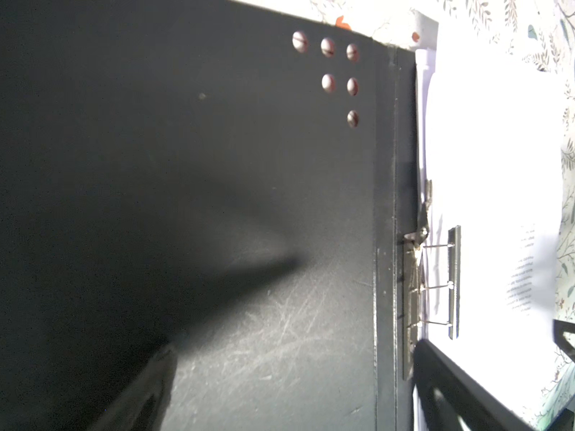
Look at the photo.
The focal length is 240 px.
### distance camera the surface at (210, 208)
3.9 in

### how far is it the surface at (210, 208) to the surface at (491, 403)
4.1 in

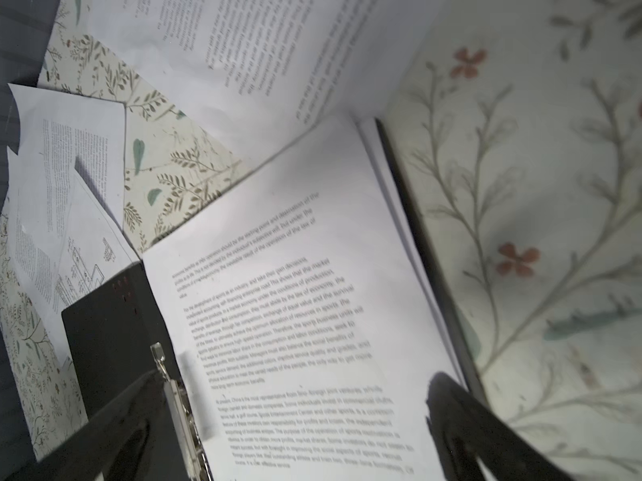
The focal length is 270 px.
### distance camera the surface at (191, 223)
7.9 in

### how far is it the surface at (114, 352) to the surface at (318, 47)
13.7 in

